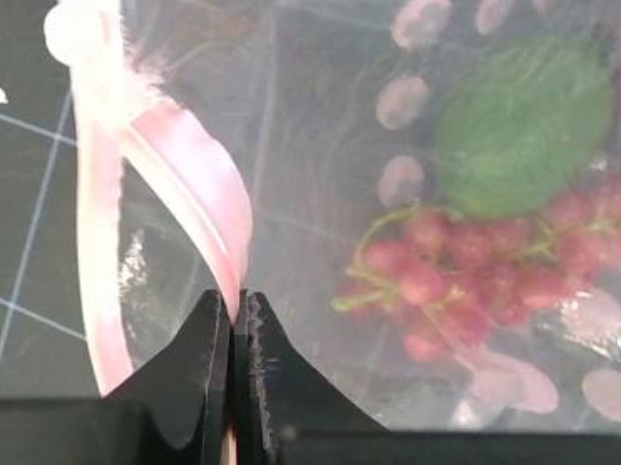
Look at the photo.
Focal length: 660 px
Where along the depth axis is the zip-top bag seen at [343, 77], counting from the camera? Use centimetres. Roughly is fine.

35

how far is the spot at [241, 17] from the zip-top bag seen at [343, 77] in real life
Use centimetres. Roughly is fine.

6

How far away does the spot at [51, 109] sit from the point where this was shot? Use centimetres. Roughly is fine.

37

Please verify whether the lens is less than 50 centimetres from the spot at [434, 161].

Yes.

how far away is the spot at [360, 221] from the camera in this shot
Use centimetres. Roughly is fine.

35

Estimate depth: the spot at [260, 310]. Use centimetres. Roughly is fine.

13

